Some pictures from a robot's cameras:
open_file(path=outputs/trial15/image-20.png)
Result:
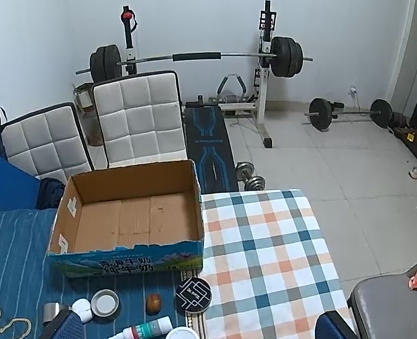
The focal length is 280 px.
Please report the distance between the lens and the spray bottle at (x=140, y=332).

45.2 centimetres

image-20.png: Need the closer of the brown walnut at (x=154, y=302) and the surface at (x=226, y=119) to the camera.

The brown walnut at (x=154, y=302)

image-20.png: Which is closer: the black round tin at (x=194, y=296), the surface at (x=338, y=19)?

The black round tin at (x=194, y=296)

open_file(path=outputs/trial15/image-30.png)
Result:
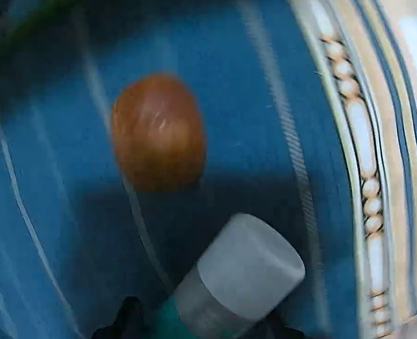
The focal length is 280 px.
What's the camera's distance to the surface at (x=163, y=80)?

9.9 centimetres

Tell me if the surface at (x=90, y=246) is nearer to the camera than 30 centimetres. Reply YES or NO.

YES

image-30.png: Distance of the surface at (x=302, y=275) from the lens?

8.7 centimetres

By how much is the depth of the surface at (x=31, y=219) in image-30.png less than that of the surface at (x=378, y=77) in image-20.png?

223.2 centimetres

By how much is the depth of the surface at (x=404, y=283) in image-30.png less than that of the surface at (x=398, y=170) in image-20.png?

192.0 centimetres

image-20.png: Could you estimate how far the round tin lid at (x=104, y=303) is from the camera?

50.3 centimetres

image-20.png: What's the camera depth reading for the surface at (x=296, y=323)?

48.5 centimetres

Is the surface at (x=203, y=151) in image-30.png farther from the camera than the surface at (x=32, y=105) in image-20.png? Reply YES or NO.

NO

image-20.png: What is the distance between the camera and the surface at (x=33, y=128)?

102.4 centimetres

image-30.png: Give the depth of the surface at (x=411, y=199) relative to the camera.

9.2 centimetres

